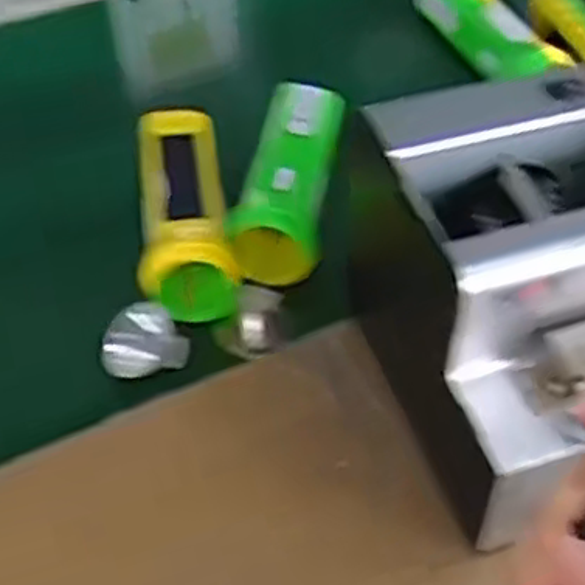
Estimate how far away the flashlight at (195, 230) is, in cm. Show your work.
Endpoints: (189, 109), (188, 324)
Actual size: about 13.5 cm
Apparent size = sqrt((189 - 188)^2 + (324 - 109)^2) = 215 px
Focal length: about 960 px
Distance from the camera = focal length * actual size / apparent size = 960 * 13.5 / 215 = 60.3 cm
